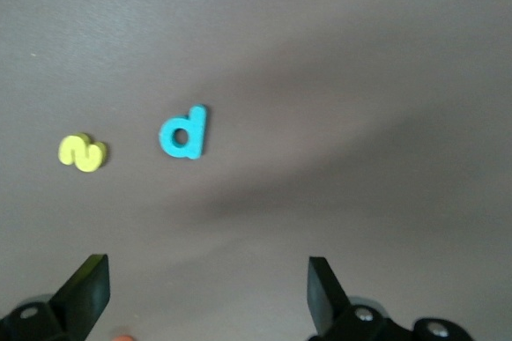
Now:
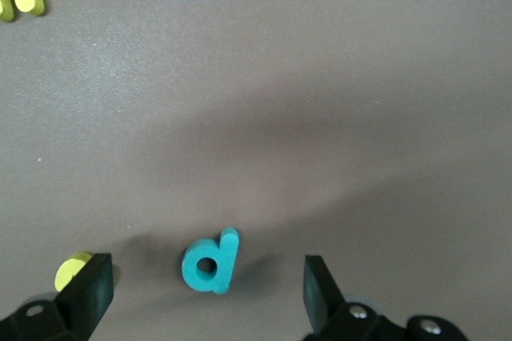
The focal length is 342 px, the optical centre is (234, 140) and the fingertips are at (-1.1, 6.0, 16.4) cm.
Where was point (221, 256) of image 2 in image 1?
[191, 126]
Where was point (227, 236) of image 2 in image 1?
[195, 109]
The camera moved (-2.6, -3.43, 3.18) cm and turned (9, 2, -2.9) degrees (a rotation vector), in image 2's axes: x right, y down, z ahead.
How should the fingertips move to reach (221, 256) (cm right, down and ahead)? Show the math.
Same point in image 1: (191, 126)
Lens distortion: small
Corrected for the turn = (191, 126) rotated by (-9, -2, 2.9) degrees = (178, 177)
Parallax in y = 177 - 256 = -79 px
Pixels from centre = 177 - 140 = 37 px
Depth = (focal length * move down - pixels from centre * move ahead) / parallax = (342 * (-3.43) - 37 * 3.18) / (-79) = (-1173.06 - 117.66) / (-79) = -1290.72 / (-79) = 16.3 cm
Right of the camera = (x - centre x) * depth / focal length = (221 - 234) * 16.3 / 342 = -0.6 cm
Down from the camera = (y - centre y) * depth / focal length = (256 - 140) * 16.3 / 342 = 5.5 cm
Offset = (right, down, depth) - fingertips = (-0.6, 5.5, 16.3) - (-1.1, 6.0, 16.4) = (0.5, -0.5, -0.1) cm
Would the fingertips close on that exact spot? yes
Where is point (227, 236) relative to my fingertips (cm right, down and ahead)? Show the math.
Same point in image 1: (195, 109)
Lens distortion: small
Corrected for the turn = (195, 109) rotated by (-9, -2, 2.9) degrees = (183, 161)
Parallax in y = 161 - 236 = -75 px
Pixels from centre = 161 - 140 = 21 px
Depth = (focal length * move down - pixels from centre * move ahead) / parallax = (342 * (-3.43) - 21 * 3.18) / (-75) = (-1173.06 - 66.78) / (-75) = -1239.84 / (-75) = 16.5 cm
Right of the camera = (x - centre x) * depth / focal length = (227 - 234) * 16.5 / 342 = -0.3 cm
Down from the camera = (y - centre y) * depth / focal length = (236 - 140) * 16.5 / 342 = 4.6 cm
Offset = (right, down, depth) - fingertips = (-0.3, 4.6, 16.5) - (-1.1, 6.0, 16.4) = (0.8, -1.4, 0.1) cm
Would the fingertips close on that exact spot? maybe
